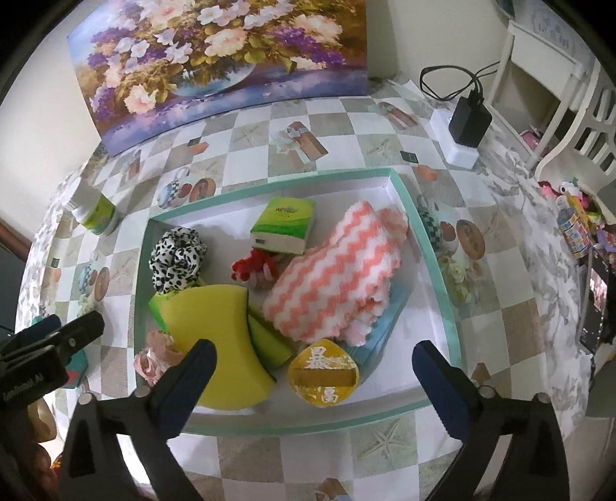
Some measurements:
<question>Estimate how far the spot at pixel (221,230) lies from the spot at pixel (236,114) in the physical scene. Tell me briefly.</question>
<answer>Close to 25.5 centimetres.</answer>
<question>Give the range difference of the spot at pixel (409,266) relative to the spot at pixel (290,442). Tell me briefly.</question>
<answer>6.3 centimetres farther.</answer>
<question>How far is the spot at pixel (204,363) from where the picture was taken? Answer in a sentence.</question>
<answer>It's 8.8 centimetres away.</answer>
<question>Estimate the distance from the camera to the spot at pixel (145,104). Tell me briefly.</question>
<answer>32.7 centimetres or so.</answer>
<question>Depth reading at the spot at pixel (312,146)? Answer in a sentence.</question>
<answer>The camera is 30.1 centimetres from the spot at pixel (312,146).</answer>
